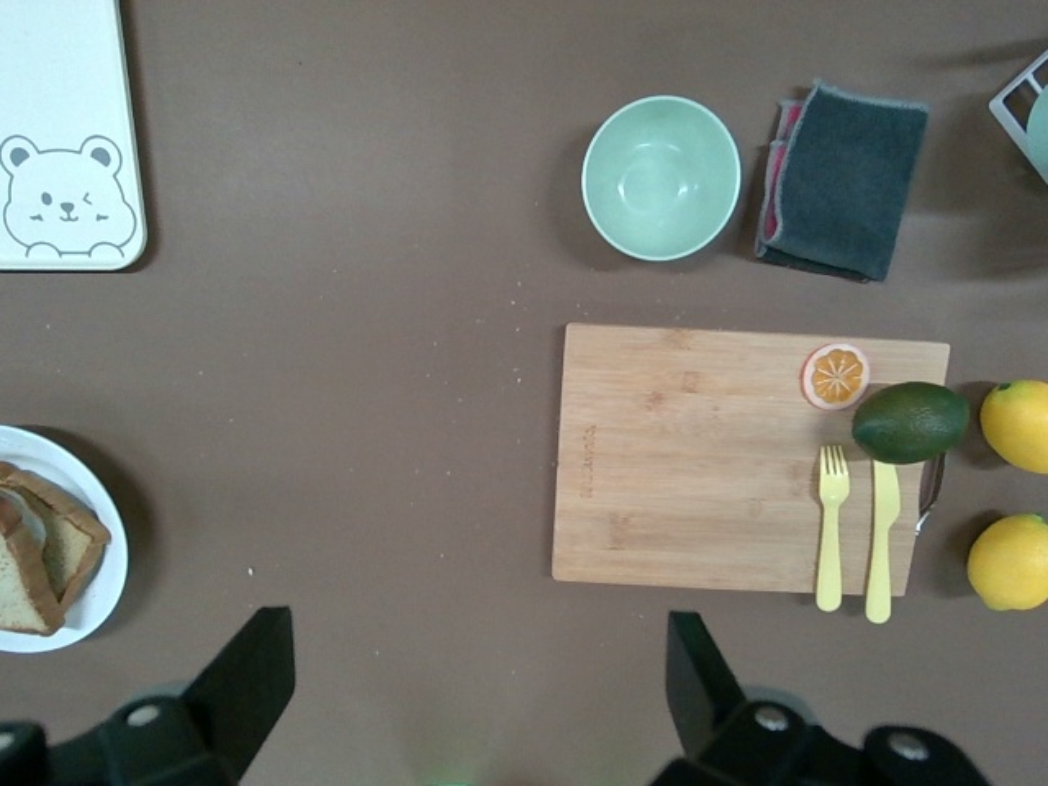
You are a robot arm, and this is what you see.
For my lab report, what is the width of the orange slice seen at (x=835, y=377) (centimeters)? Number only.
5.6
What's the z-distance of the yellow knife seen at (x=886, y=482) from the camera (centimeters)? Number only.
55.4
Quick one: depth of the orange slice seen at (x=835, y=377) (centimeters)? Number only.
53.8
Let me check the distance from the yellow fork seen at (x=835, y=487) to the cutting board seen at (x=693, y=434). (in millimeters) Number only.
132
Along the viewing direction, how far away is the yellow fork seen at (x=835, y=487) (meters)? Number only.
0.550
